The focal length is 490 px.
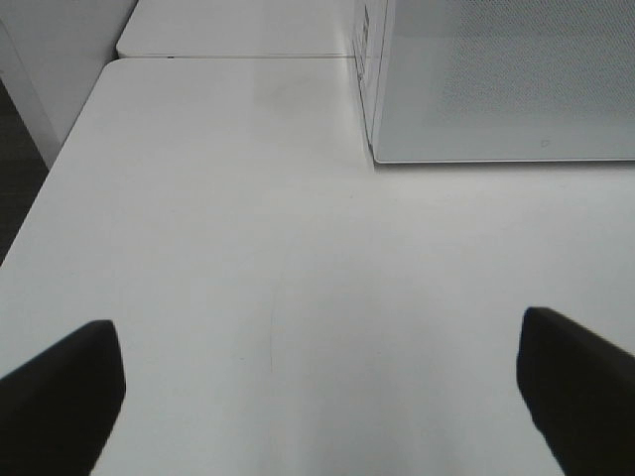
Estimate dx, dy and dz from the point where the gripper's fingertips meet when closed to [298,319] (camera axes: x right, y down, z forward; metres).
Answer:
(-0.015, 0.055, 0.288)

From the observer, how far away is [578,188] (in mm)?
516

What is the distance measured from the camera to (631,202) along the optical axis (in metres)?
0.50

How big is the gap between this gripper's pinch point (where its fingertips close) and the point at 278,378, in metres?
0.27

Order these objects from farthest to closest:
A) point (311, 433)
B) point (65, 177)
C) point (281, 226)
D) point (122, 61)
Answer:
1. point (122, 61)
2. point (65, 177)
3. point (281, 226)
4. point (311, 433)

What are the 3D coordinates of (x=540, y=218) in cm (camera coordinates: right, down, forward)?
(22.1, 0.2, 48.6)

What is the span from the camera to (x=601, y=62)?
17.43 inches

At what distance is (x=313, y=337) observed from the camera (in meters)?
0.40

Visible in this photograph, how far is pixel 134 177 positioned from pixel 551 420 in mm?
492

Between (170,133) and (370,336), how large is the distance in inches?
13.43

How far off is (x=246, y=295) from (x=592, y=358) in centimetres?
35.4

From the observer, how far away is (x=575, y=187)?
20.31 inches

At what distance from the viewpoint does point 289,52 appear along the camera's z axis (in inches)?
27.70

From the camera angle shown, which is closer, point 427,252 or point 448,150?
point 427,252

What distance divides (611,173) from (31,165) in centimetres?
166.6

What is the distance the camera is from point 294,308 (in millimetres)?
416

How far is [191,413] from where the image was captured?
0.36 meters

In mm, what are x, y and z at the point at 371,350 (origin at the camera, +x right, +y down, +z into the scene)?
(44, 107, 391)

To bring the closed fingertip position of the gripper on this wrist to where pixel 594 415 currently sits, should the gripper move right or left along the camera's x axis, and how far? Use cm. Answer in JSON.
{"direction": "right", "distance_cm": 5.2}

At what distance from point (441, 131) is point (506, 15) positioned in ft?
0.40

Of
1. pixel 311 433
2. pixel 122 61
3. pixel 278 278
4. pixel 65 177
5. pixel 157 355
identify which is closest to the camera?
pixel 311 433

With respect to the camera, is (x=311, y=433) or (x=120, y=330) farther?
(x=120, y=330)

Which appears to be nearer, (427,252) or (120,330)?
(120,330)

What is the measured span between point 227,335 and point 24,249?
0.22 meters

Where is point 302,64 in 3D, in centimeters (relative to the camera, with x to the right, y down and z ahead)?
(-1.9, -21.0, 68.1)

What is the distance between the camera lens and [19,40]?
47.9cm

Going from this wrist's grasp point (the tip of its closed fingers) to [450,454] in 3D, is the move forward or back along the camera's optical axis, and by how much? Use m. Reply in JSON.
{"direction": "forward", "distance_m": 0.218}
